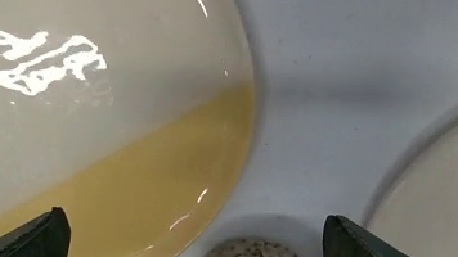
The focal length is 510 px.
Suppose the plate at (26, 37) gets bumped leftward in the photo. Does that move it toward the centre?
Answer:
no
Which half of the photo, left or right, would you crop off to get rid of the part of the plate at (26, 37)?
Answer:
left
